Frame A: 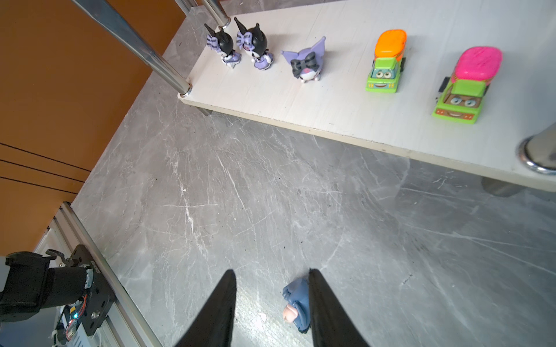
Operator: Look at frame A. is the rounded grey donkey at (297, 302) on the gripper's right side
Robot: Yep
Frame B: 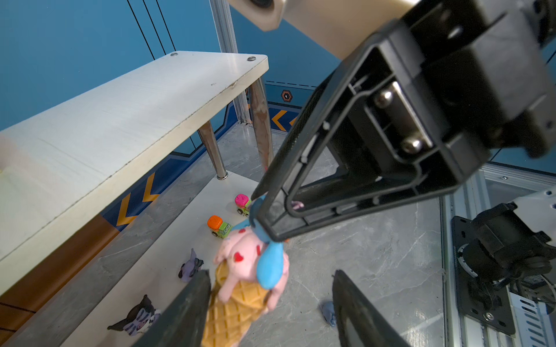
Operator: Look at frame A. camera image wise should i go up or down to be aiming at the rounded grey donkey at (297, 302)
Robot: Down
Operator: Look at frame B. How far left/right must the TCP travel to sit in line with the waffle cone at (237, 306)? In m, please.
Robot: 0.015 m to the left
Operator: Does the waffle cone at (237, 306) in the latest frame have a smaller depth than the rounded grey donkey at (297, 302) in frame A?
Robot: Yep
